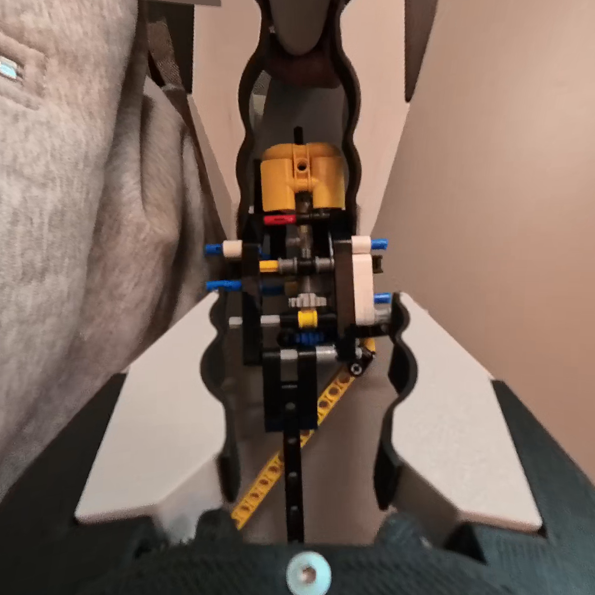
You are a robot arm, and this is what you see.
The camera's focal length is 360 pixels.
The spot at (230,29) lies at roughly 14.6 cm from the camera.
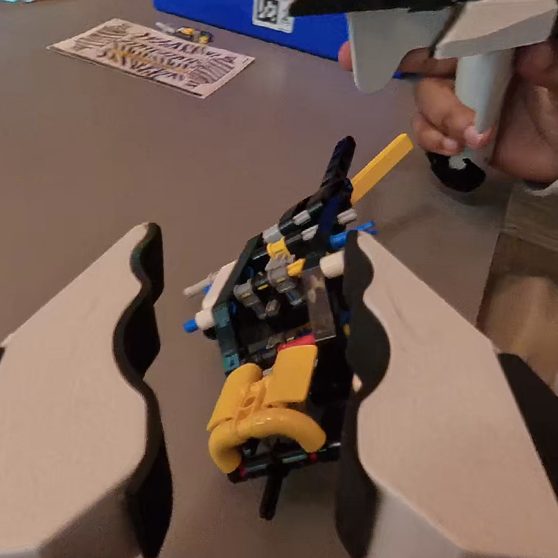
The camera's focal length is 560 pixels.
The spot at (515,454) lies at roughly 7.6 cm from the camera.
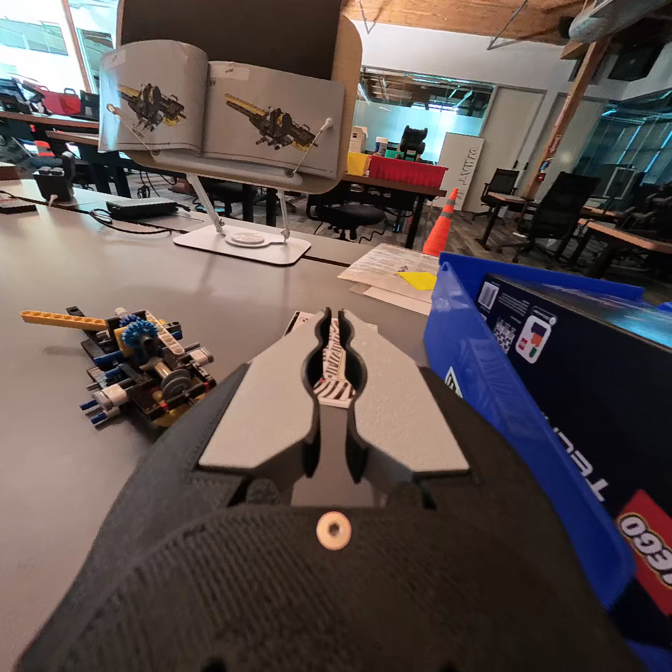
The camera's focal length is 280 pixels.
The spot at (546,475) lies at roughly 10.1 cm from the camera.
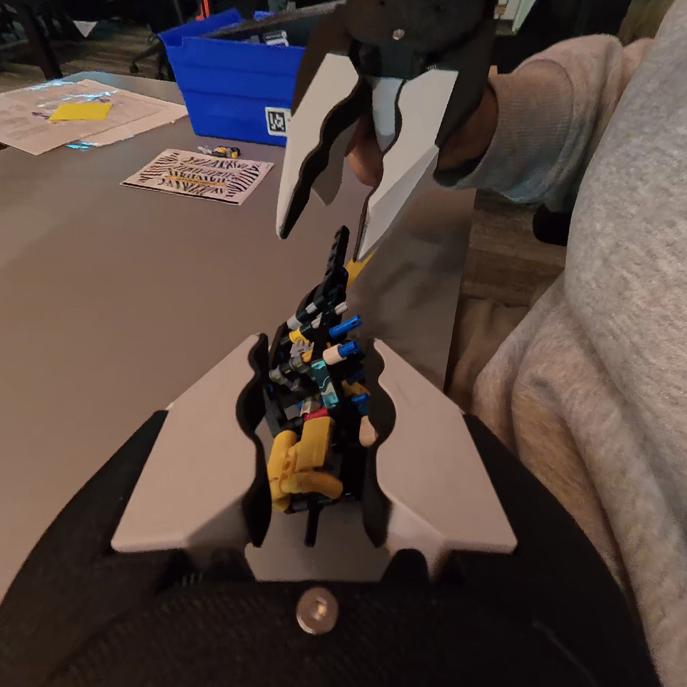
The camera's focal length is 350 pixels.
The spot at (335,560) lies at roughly 15.8 cm from the camera.
